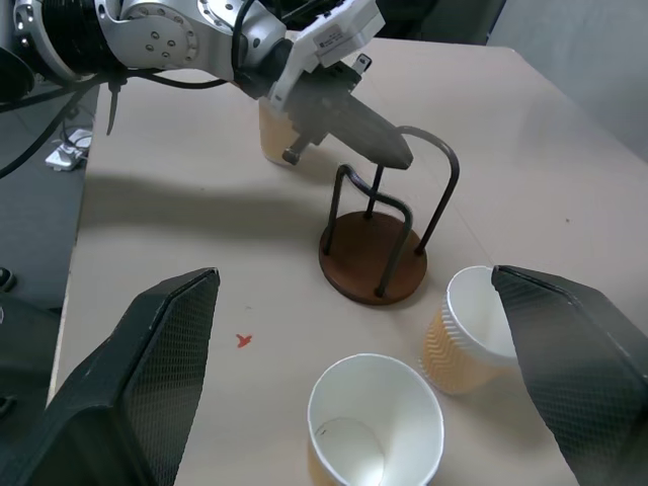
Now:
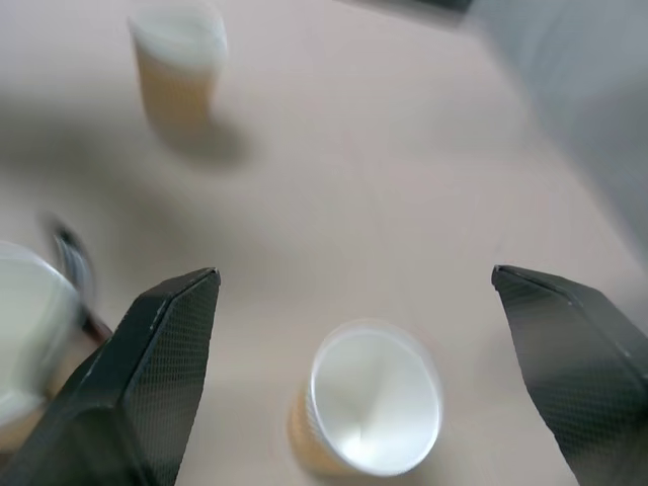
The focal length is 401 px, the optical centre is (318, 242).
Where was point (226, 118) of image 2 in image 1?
[321, 149]
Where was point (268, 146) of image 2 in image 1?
[358, 165]
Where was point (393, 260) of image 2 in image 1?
[477, 238]
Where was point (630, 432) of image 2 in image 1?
on the gripper
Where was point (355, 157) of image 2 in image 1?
[428, 164]
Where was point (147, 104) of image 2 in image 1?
[266, 146]
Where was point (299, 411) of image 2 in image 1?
[435, 338]
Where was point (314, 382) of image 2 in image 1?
[448, 306]
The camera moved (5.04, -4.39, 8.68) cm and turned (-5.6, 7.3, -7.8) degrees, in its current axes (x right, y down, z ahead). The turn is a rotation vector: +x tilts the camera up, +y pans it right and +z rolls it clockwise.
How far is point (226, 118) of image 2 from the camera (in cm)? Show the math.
Match in image 1: (321, 149)
Lens distortion: small
Corrected for the turn = (321, 149) rotated by (5.6, -7.3, 7.8) degrees = (285, 104)
Disparity in x = 285 - 226 = 59 px
Pixels from centre = 285 - 318 = -33 px
Depth = (focal length * move right - pixels from centre * move ahead) / disparity = (401 * 5.04 - (-33) * 8.68) / 59 = (2021.04 - (-286.44)) / 59 = 2307.48 / 59 = 39.1 cm
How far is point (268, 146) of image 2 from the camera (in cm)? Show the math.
Match in image 1: (358, 165)
Lens distortion: small
Corrected for the turn = (358, 165) rotated by (5.6, -7.3, 7.8) degrees = (320, 127)
Disparity in x = 320 - 268 = 52 px
Pixels from centre = 320 - 318 = 2 px
Depth = (focal length * move right - pixels from centre * move ahead) / disparity = (401 * 5.04 - 2 * 8.68) / 52 = (2021.04 - 17.36) / 52 = 2003.68 / 52 = 38.5 cm
